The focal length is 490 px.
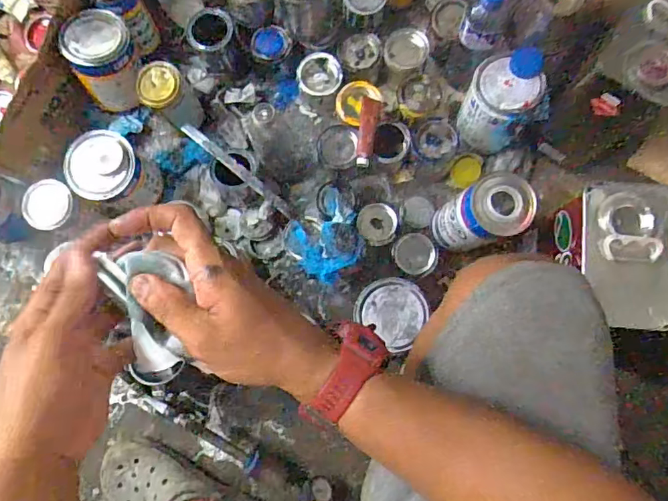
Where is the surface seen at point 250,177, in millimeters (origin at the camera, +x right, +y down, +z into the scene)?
(-131, -115, 763)

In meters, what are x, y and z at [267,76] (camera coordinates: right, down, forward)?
(-0.113, -0.293, 0.824)

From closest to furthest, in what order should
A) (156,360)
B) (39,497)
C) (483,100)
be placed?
(39,497), (156,360), (483,100)

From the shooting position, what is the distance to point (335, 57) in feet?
2.594

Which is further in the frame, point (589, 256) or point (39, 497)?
point (589, 256)

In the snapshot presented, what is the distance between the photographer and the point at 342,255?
64.0cm

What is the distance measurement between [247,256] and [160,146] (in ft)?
0.788

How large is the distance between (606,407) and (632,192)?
31.9 cm

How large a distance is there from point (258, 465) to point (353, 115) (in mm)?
564

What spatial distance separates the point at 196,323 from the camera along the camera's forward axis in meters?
0.309

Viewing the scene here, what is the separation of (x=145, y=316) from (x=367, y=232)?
47.6 centimetres

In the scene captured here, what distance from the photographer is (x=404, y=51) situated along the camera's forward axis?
79.1 cm

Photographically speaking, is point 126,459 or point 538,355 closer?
point 538,355

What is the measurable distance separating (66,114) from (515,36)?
28.03 inches

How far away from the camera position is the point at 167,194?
2.711ft

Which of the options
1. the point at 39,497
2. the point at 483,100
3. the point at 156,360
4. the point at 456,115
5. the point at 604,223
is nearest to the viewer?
the point at 39,497

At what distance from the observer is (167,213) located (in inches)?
12.58

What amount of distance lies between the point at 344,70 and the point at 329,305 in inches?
15.21

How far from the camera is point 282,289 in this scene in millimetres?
804

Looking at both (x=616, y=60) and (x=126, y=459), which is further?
(x=126, y=459)

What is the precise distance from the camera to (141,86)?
0.729 m

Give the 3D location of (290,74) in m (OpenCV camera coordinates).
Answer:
(-0.075, -0.297, 0.824)

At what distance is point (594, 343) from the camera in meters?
0.346
